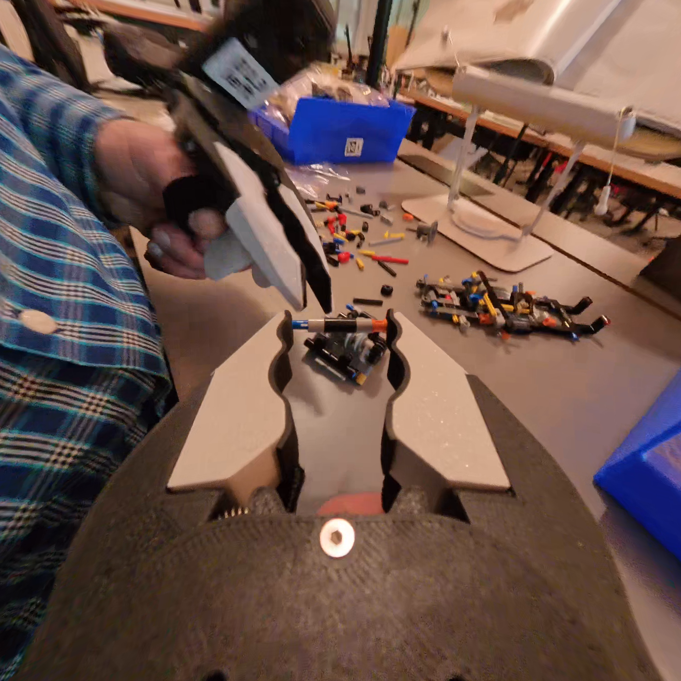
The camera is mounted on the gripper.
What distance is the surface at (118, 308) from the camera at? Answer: 6 in
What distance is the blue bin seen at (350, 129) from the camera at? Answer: 22 in
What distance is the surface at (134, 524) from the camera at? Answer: 2 in
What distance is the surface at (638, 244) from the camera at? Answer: 114 in
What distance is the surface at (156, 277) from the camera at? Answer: 11 in
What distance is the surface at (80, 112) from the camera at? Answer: 8 in
